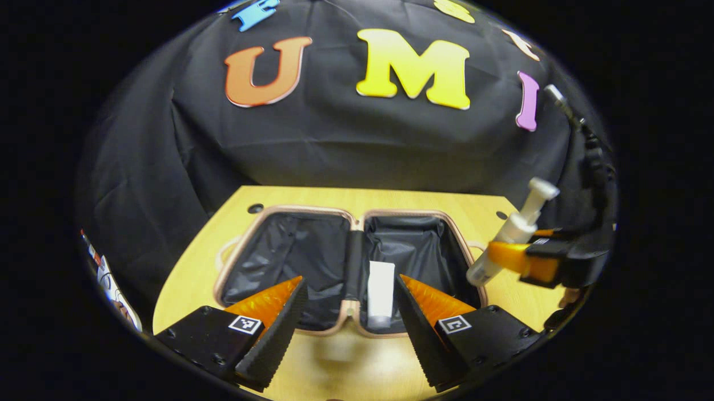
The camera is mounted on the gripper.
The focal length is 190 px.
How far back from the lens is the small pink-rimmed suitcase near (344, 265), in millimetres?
299mm
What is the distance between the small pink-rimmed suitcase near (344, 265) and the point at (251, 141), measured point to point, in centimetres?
51.3cm
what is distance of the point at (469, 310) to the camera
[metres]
0.074m
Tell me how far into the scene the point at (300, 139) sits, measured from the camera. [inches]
19.7in
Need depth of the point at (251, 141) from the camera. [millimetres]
490mm
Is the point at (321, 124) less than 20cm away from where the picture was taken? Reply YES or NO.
NO
